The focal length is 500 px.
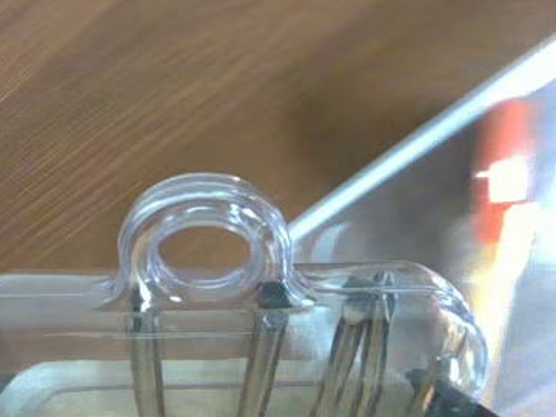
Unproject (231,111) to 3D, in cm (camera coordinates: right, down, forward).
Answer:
(-3.0, -6.2, 31.9)

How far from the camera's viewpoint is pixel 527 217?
319mm

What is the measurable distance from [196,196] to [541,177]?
20.9 cm

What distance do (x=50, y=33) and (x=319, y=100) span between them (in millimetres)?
183

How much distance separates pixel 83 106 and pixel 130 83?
34 millimetres

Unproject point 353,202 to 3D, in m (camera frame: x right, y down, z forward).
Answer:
(0.046, -0.004, 0.319)

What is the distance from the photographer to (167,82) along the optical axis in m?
0.319

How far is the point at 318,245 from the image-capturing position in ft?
1.044

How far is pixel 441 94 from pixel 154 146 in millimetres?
181

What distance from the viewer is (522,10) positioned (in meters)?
0.321

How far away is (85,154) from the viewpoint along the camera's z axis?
0.318 meters

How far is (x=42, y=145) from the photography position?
0.318m

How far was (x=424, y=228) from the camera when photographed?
319 millimetres

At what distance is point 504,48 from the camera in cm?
32.0

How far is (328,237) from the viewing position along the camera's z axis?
1.044 feet

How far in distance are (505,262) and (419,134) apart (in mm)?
93

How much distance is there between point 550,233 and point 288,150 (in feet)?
0.539

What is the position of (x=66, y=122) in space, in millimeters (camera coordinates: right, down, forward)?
(-140, -57, 318)
